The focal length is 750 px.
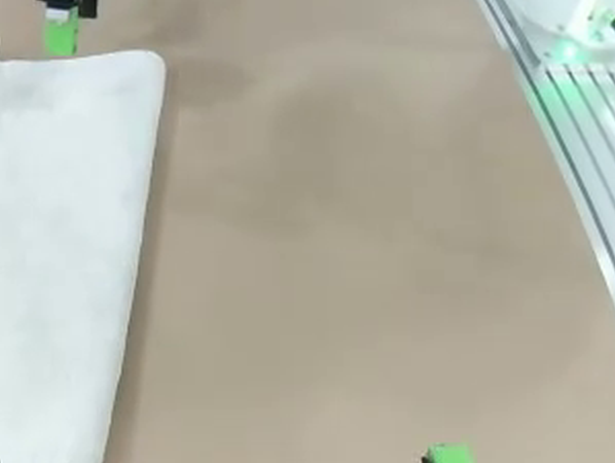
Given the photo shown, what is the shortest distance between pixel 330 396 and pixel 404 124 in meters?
0.24

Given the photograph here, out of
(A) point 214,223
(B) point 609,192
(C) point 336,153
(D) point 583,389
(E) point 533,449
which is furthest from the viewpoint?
(B) point 609,192

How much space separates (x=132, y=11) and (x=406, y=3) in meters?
0.26

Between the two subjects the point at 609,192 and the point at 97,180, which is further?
the point at 609,192

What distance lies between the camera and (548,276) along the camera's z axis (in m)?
0.48

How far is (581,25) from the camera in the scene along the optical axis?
33.91 inches

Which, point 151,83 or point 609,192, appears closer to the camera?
point 151,83

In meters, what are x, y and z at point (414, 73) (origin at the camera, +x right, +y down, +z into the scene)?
(0.091, -0.132, 0.612)

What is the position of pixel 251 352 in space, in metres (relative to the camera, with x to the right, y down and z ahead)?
(-0.032, 0.071, 0.433)

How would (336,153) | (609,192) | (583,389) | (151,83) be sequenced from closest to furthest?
1. (583,389)
2. (336,153)
3. (151,83)
4. (609,192)

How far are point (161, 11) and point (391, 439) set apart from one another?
444 millimetres

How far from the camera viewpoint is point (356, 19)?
2.163ft

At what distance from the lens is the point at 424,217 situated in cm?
50.9

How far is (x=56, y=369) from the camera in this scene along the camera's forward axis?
1.362ft

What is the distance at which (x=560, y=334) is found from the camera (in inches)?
17.81

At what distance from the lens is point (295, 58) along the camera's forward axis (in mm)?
617

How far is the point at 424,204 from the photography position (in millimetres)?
516

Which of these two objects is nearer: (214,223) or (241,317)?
(241,317)

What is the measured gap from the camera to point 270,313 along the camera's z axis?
45.1cm

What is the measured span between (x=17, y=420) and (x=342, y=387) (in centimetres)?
18.8

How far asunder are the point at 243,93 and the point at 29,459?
1.081ft

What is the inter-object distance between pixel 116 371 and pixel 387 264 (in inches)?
7.25

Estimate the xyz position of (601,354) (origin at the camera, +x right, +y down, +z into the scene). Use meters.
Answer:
(0.187, 0.075, 0.444)
